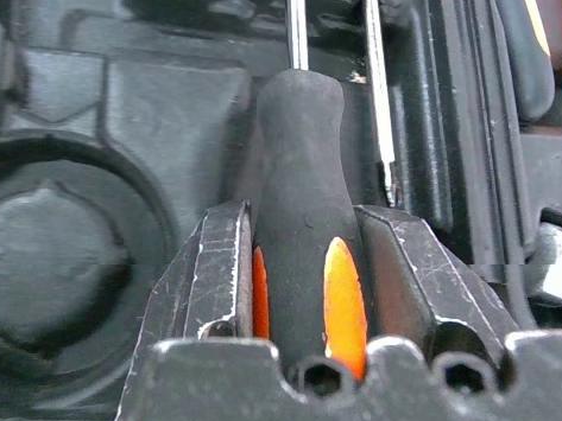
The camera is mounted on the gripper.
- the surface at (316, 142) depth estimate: 9.6 cm
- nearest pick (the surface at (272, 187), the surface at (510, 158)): the surface at (272, 187)
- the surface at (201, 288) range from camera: 6.5 cm
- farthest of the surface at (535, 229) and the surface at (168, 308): the surface at (535, 229)
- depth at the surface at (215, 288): 6.4 cm
